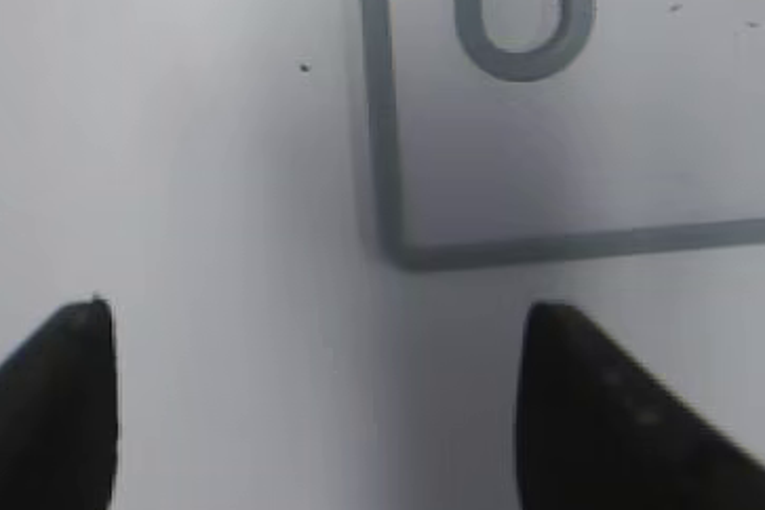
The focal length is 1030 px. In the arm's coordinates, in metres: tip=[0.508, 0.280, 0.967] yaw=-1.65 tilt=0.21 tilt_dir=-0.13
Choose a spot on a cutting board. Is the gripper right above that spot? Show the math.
Cutting board: pixel (738, 104)
Where the gripper would land: (303, 115)
Error right in the picture ≈ 0.130 m
Error up in the picture ≈ 0.005 m
Picture right, in the arm's axes = (cos(yaw), sin(yaw)) = (cos(-1.65), sin(-1.65)) = (-0.079, -0.997)
Picture up, in the arm's axes = (-sin(yaw), cos(yaw)) = (0.997, -0.079)
Move = error right × picture right + error up × picture up = 0.130 × (-0.079, -0.997) + 0.005 × (0.997, -0.079) = (-0.005, -0.130) m
Goal = tip + move = (0.508, 0.280) + (-0.005, -0.130) = (0.503, 0.150) m
Length of the move = √((-0.005)² + (-0.130)²) = 0.130 m
Lined up (within 0.02 m)? 0.130 ≥ 0.02, so no
